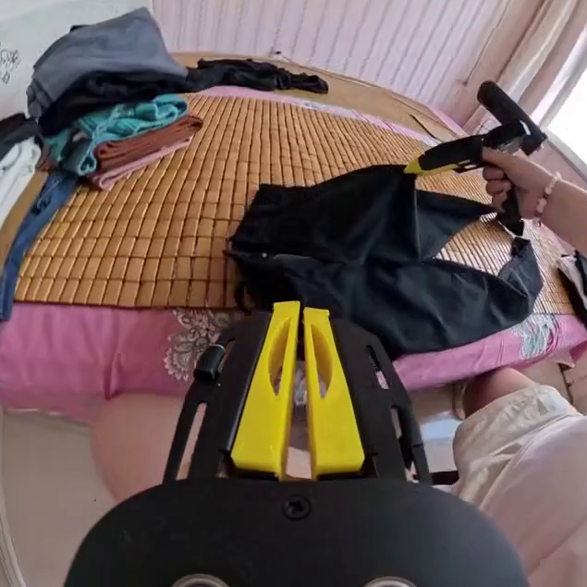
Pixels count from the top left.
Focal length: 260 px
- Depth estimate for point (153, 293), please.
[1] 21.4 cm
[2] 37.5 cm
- [2] 37.5 cm
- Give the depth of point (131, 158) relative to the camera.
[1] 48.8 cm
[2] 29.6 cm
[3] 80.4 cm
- [1] 48.8 cm
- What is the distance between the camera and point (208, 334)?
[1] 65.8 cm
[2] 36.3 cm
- [2] 36.3 cm
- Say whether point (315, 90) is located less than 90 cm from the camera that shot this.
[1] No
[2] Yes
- [1] No
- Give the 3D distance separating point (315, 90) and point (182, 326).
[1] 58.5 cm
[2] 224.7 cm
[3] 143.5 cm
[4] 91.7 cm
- [3] 143.5 cm
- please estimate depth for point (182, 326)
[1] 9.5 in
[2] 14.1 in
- [2] 14.1 in
